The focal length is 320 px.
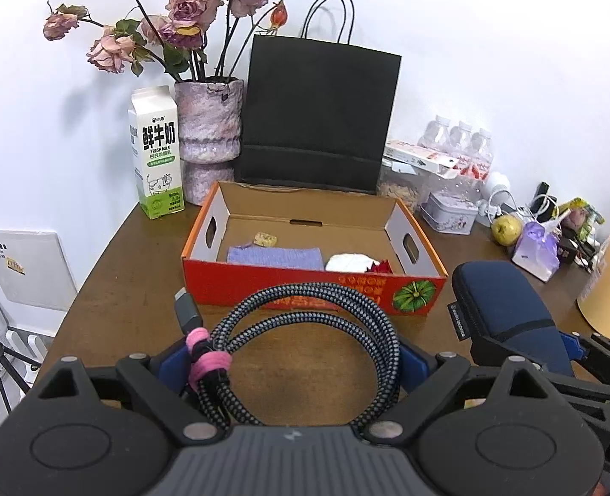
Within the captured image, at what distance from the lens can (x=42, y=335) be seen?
3.083ft

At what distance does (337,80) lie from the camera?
480 mm

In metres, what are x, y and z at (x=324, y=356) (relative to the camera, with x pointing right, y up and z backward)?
(0.023, -0.122, -0.344)

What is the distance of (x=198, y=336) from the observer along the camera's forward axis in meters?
0.124

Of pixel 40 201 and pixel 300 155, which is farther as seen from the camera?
pixel 40 201

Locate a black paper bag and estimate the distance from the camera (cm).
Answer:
(317, 116), 51.6 cm

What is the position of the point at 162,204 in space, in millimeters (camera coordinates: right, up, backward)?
(-258, 81, -535)

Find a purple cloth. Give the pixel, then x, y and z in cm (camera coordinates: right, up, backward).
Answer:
(274, 256), at (-4.5, -1.2, -47.5)

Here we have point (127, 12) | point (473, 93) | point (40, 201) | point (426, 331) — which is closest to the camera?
point (426, 331)

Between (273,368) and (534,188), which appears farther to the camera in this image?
(534,188)

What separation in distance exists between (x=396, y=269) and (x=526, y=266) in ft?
1.065

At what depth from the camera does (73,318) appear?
0.325m

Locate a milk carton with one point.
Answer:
[155,154]

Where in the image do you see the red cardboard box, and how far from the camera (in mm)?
[267,275], 356 mm

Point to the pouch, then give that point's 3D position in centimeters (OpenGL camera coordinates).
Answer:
[504,312], at (13.1, -4.1, -17.5)

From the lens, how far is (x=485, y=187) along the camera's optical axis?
0.673m

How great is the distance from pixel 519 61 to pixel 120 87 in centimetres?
91.5

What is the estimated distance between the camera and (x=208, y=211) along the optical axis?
1.479 feet

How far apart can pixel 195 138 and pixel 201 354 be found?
472mm

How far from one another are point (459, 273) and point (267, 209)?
40.4cm

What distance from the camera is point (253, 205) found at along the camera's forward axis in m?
0.555

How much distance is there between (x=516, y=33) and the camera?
493mm

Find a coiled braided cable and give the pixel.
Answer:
(308, 312)
